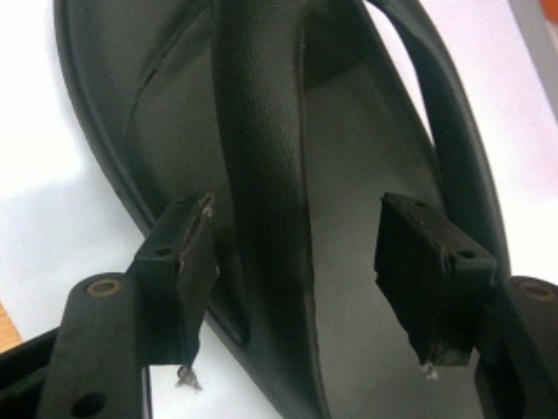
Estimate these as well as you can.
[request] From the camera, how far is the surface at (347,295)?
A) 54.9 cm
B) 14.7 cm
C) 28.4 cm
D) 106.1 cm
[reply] B) 14.7 cm
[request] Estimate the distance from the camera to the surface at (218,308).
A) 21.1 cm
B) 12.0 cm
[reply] B) 12.0 cm
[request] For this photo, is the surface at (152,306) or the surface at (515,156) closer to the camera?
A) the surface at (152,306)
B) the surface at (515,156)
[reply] A) the surface at (152,306)
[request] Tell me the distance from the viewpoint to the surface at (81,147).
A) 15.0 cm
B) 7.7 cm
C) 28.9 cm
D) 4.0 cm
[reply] A) 15.0 cm
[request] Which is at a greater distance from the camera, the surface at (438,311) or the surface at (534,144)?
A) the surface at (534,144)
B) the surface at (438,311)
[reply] A) the surface at (534,144)
